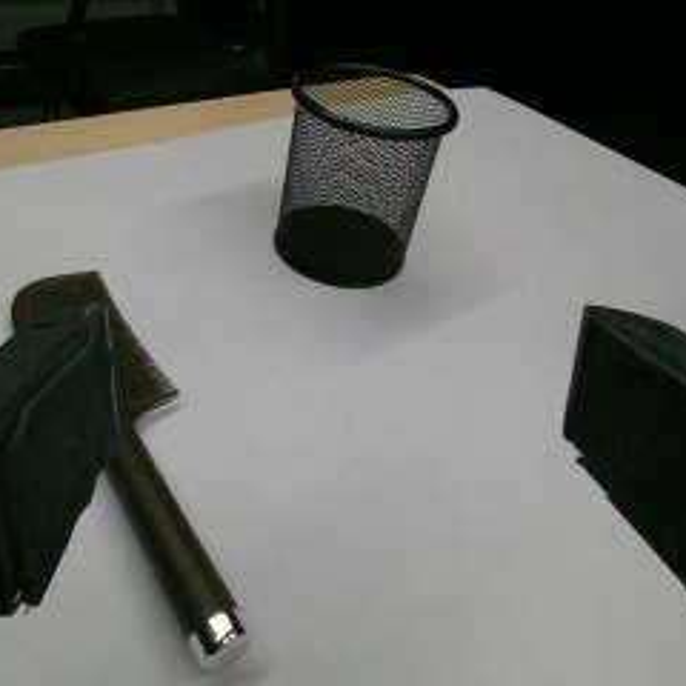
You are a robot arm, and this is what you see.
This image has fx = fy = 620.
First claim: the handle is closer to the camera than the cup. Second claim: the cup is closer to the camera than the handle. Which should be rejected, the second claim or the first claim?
the second claim

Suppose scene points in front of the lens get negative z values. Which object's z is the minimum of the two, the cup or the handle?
the cup

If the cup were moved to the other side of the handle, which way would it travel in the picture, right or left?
left

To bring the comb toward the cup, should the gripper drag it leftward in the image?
no

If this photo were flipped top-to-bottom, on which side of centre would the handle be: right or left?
left

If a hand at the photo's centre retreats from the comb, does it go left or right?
right

